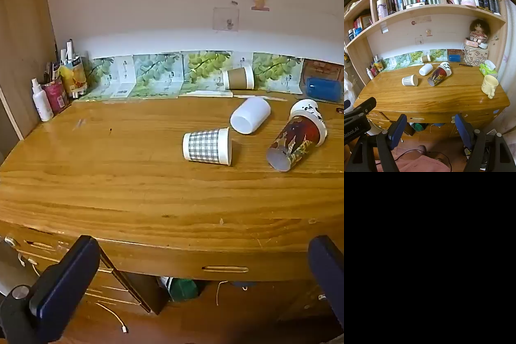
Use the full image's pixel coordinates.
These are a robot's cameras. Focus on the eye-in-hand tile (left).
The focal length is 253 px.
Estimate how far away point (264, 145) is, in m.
0.53
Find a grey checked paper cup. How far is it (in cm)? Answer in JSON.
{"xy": [207, 147], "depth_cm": 44.6}
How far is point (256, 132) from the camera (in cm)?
55.6
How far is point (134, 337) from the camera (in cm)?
82.2
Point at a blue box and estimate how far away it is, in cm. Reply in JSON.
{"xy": [323, 89], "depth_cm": 63.7}
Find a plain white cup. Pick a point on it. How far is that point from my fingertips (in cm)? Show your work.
Where the fingertips would meet: at (200, 230), depth ≈ 13.1 cm
Plain white cup: at (251, 114), depth ≈ 52.6 cm
Ahead = object depth - fingertip depth = 52.6 - 13.1 = 39.5 cm
Right of the fingertips ≈ 10.7 cm
Down from the fingertips ≈ -14.3 cm
Distance = √(ahead² + right² + down²) = √(39.5² + 10.7² + (-14.3)²) = 43.4 cm
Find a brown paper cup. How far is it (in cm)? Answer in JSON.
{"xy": [238, 77], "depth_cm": 66.5}
